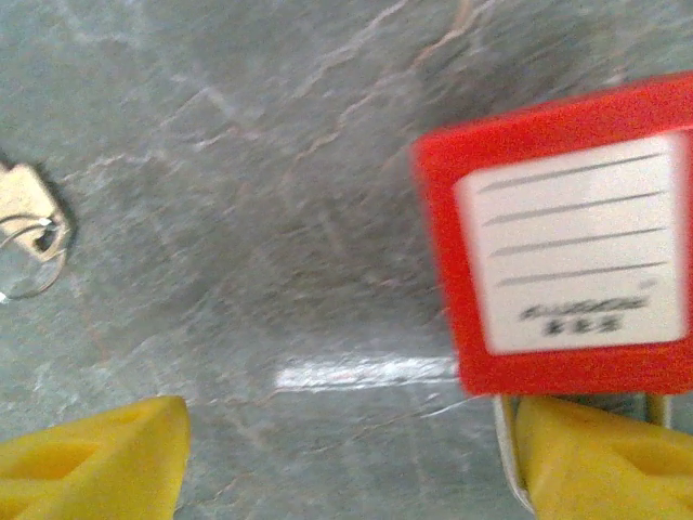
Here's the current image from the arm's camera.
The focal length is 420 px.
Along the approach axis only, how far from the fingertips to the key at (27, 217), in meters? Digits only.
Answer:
0.040
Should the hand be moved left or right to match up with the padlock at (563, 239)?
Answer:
right
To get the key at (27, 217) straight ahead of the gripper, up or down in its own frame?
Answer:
up
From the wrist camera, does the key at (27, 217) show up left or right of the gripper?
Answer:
left
